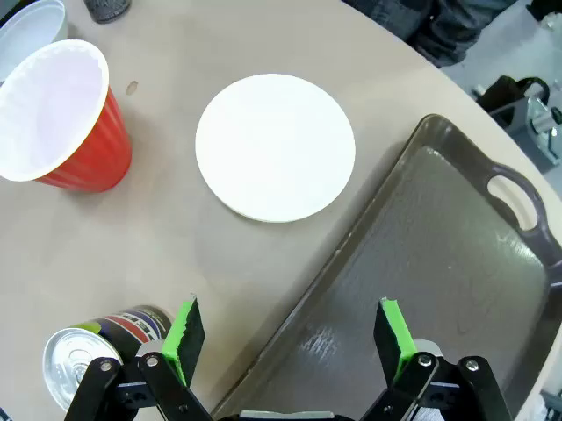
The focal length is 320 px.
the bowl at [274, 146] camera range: 21.3 cm
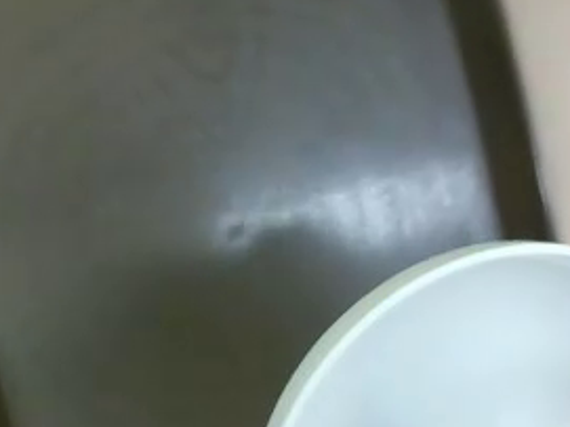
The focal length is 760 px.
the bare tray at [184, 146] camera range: 34.5 cm
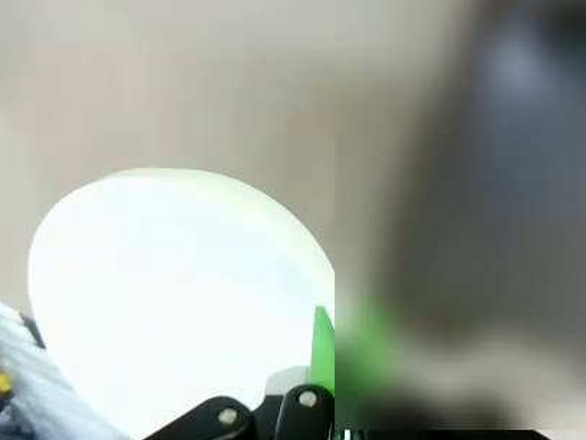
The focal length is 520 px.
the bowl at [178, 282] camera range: 16.3 cm
